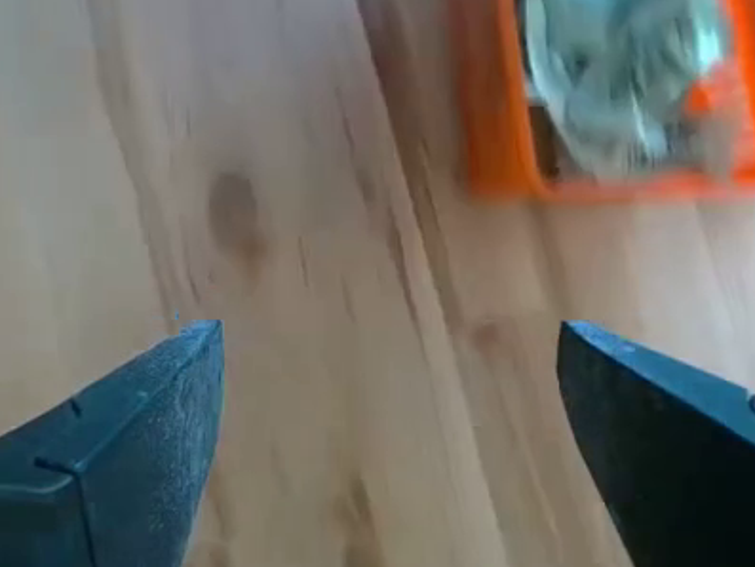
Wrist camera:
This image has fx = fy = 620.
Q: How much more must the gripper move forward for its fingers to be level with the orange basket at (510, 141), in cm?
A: around 9.1 cm
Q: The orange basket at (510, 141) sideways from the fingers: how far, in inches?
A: right 1.6 in
